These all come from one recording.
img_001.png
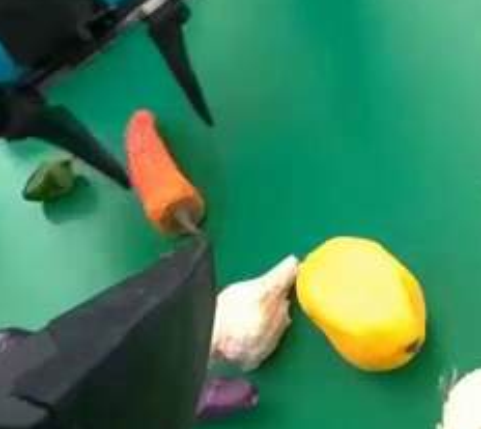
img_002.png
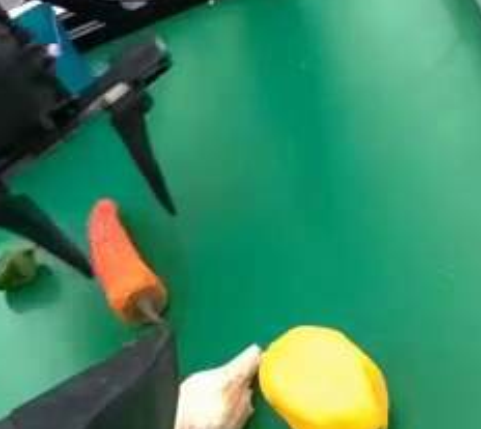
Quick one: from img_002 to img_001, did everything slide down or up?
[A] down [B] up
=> B
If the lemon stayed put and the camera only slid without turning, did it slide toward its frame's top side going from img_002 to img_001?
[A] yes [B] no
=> B
